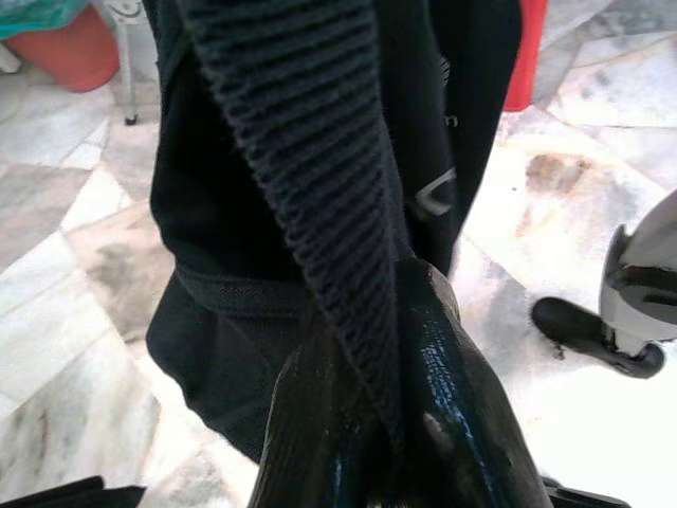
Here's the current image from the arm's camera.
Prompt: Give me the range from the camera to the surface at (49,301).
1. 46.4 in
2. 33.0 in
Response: 2. 33.0 in

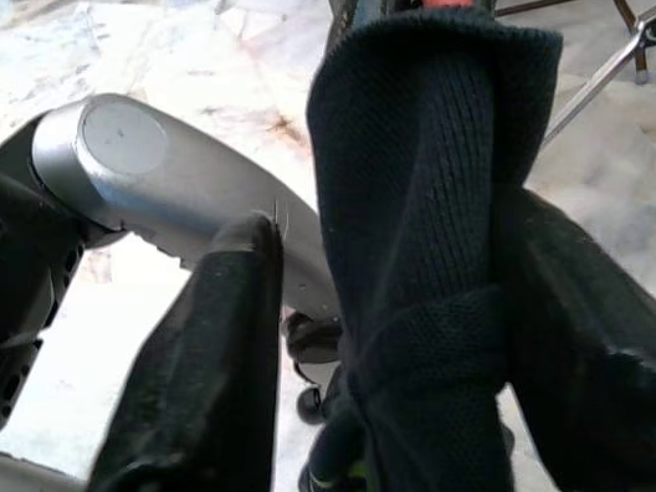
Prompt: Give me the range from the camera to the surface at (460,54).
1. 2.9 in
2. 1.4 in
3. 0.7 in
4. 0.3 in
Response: 1. 2.9 in

